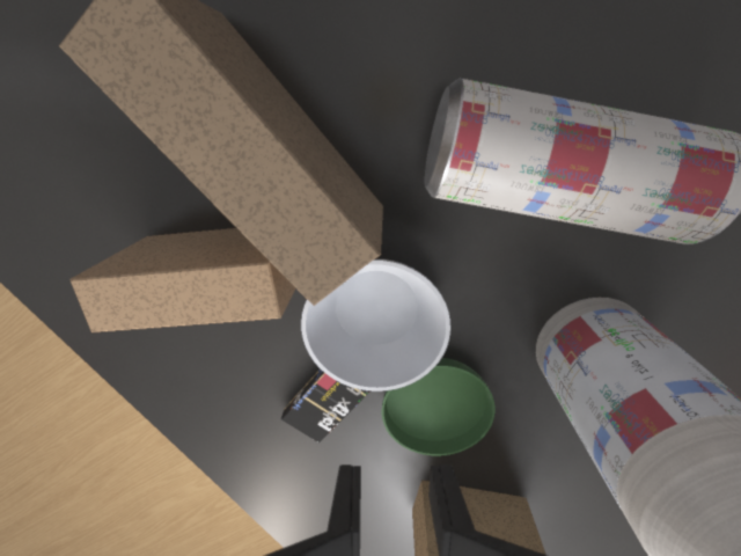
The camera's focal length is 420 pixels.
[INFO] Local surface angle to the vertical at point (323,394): 90°
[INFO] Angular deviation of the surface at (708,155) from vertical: 57°
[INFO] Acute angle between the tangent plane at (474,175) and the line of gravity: 67°
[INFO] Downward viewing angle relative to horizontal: 67°
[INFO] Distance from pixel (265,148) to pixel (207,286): 0.072m
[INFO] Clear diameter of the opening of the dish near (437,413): 0.071m
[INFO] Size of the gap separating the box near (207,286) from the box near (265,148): 0.008m
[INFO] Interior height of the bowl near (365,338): 0.026m
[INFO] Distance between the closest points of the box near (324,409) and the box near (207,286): 0.064m
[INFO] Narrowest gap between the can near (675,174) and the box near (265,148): 0.026m
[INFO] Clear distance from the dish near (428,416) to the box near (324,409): 0.010m
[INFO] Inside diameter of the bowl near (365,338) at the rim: 0.078m
